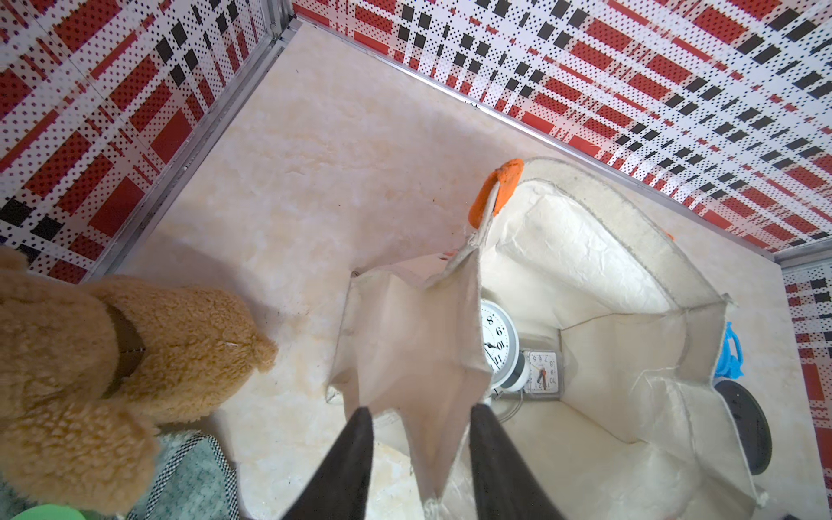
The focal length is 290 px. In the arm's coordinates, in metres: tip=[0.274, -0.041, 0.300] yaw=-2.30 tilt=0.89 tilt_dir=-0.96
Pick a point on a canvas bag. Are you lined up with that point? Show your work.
Canvas bag: at (613, 258)
Spot straight below the gripper: (358, 395)
Gap right in the image ≈ 0.214 m
Gap up in the image ≈ 0.111 m
Image right, in the arm's axes = (cos(yaw), sin(yaw)) = (cos(-2.30), sin(-2.30)) = (-0.666, -0.746)
Image up, in the arm's axes = (-sin(yaw), cos(yaw)) = (0.746, -0.666)
Move = gap right · image right + gap up · image up = 0.214 · (-0.666, -0.746) + 0.111 · (0.746, -0.666) = (-0.060, -0.234) m
Target = tip + move = (0.274, -0.041) + (-0.060, -0.234) = (0.214, -0.275) m
Distance to move = √((-0.060)² + (-0.234)²) = 0.242 m
Lined up (within 0.02 m)? 0.242 ≥ 0.02, so no
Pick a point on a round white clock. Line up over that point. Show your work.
Round white clock: at (501, 342)
Spot straight below the gripper: (358, 395)
Gap right in the image ≈ 0.172 m
Gap up in the image ≈ 0.057 m
Image right, in the arm's axes = (cos(yaw), sin(yaw)) = (cos(-2.30), sin(-2.30)) = (-0.666, -0.746)
Image up, in the arm's axes = (-sin(yaw), cos(yaw)) = (0.746, -0.666)
Move = gap right · image right + gap up · image up = 0.172 · (-0.666, -0.746) + 0.057 · (0.746, -0.666) = (-0.072, -0.166) m
Target = tip + move = (0.274, -0.041) + (-0.072, -0.166) = (0.202, -0.207) m
Distance to move = √((-0.072)² + (-0.166)²) = 0.181 m
Already lined up (within 0.02 m)? 0.181 ≥ 0.02, so no
